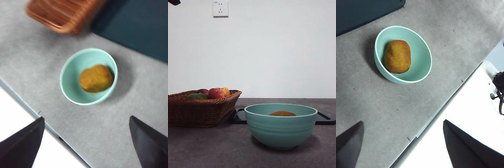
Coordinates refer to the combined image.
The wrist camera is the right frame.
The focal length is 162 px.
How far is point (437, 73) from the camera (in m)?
0.403
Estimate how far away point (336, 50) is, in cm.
30.9
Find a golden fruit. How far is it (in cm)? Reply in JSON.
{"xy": [398, 56], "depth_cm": 31.3}
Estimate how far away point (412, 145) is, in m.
0.315
